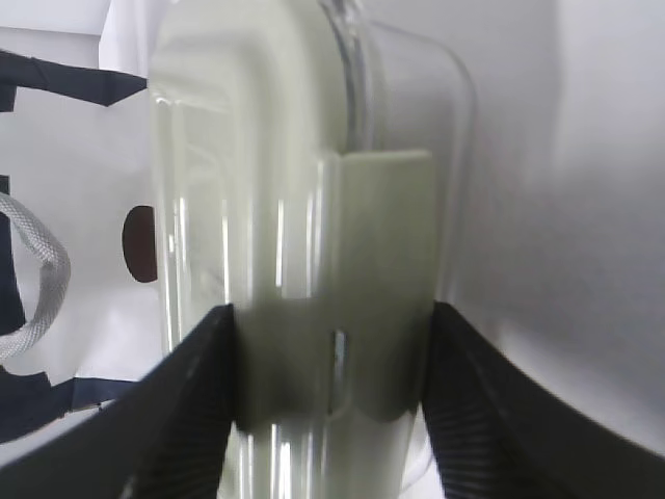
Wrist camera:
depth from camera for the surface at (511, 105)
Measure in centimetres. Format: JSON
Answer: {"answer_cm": 12.0}
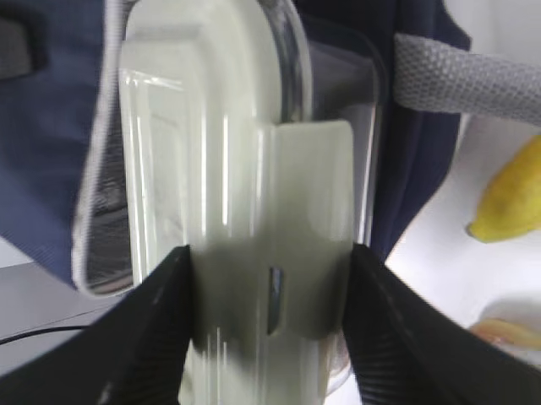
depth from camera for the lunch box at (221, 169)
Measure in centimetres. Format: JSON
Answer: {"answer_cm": 8.9}
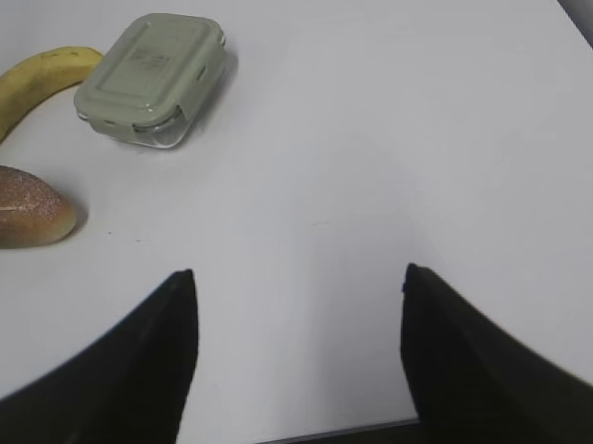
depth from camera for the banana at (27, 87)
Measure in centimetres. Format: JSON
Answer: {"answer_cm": 50.1}
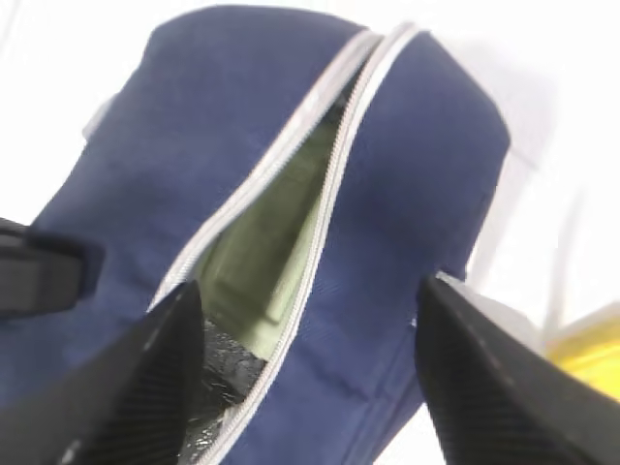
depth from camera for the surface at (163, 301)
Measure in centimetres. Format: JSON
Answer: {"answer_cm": 10.6}
